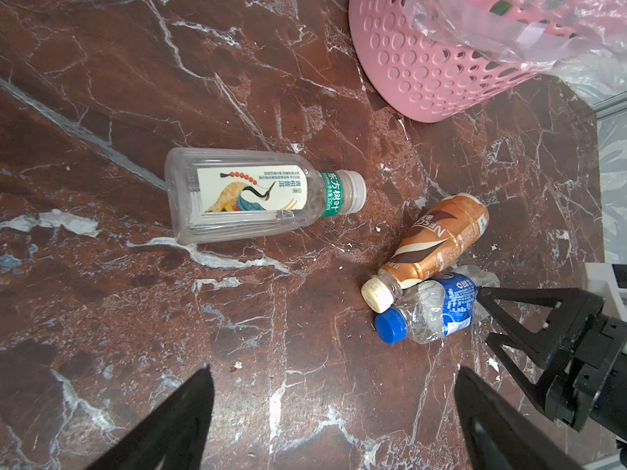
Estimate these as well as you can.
Any idea how far the white-labelled bottle near (251, 194) is from point (91, 285) in mm? Tell me briefly.

I'd say 128 mm.

The white-labelled bottle near (251, 194) is how far from the camera in mm? Tell me briefly.

Approximately 183 mm.

Could you estimate how far point (225, 454) is from the camera in mm? Tell me briefly.

218 mm or so.

Point (505, 238) is further than point (499, 67) by how much in mm? Tell me briefly.

Roughly 171 mm.

